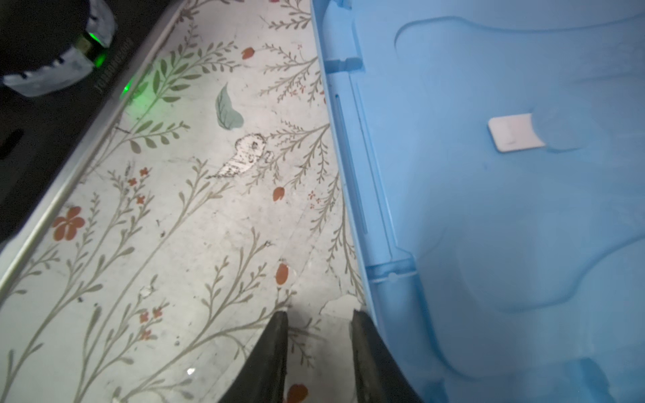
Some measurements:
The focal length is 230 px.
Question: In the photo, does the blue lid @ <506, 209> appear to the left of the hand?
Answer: No.

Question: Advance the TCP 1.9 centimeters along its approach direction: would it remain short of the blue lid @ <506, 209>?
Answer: Yes.

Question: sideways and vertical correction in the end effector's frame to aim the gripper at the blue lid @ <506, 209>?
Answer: Right: 9.2 centimeters and up: 3.3 centimeters.

